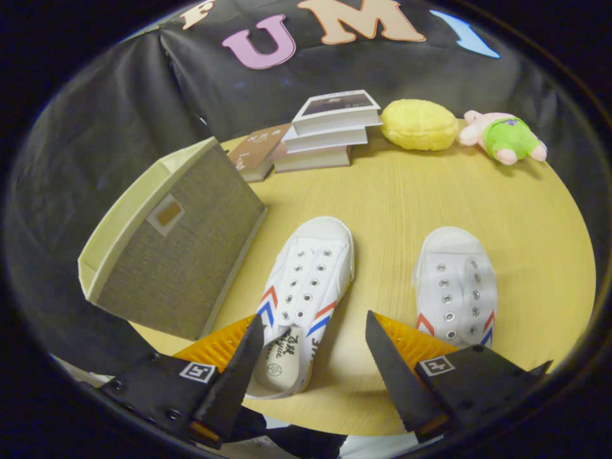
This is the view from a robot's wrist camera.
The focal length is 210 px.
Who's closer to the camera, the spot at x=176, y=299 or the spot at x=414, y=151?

the spot at x=176, y=299

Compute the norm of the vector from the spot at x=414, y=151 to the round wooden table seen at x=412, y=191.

14.7 cm

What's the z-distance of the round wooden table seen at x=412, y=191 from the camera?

29.9 cm

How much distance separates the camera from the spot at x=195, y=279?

23.5 cm

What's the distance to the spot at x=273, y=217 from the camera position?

35.7 cm

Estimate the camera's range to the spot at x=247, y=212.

32.8 cm

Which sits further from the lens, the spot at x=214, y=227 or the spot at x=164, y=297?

the spot at x=214, y=227

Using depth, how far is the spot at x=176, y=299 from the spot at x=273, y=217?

21.9 cm

